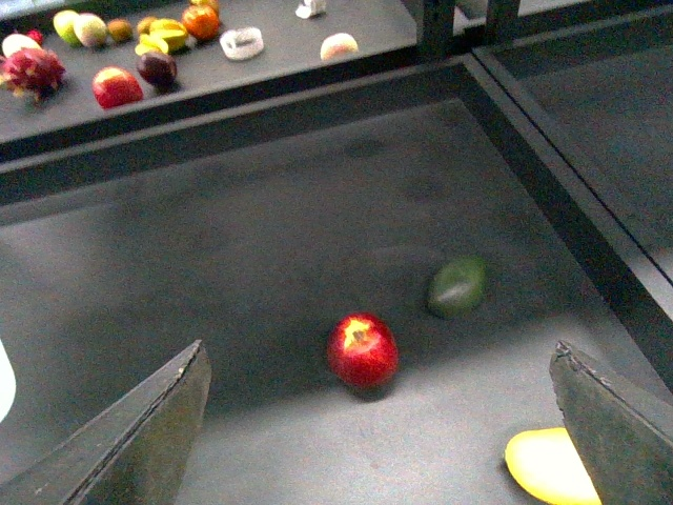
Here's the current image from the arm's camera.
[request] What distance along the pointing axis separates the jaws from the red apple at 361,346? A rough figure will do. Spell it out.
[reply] Two hundred forty-one millimetres
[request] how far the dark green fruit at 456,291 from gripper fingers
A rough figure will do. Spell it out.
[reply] Three hundred eighty-six millimetres
